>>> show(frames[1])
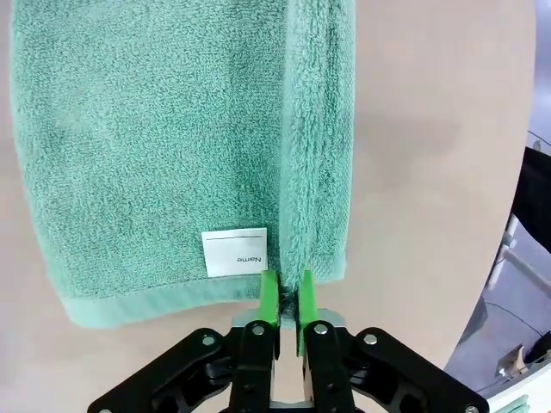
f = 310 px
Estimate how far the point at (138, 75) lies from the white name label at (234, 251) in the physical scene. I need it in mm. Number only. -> 93
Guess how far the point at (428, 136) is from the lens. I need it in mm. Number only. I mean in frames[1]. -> 159
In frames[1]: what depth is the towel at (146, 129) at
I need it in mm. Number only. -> 124
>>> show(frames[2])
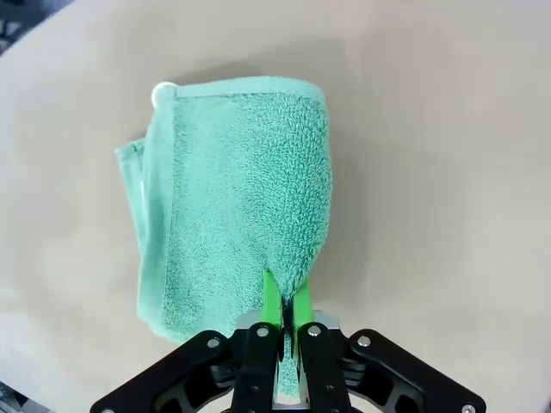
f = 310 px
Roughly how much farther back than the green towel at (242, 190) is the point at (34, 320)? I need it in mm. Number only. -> 184
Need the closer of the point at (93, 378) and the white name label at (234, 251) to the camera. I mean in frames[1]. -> white name label at (234, 251)
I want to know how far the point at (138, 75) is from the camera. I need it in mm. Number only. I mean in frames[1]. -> 114
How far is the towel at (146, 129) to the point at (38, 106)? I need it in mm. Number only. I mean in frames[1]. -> 56
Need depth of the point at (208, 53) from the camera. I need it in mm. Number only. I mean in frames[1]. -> 118
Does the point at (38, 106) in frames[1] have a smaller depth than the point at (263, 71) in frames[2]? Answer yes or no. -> yes
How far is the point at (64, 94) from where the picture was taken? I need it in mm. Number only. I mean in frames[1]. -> 108
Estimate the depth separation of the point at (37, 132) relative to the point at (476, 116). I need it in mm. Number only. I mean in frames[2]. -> 68
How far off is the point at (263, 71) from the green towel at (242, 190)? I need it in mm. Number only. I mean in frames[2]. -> 101
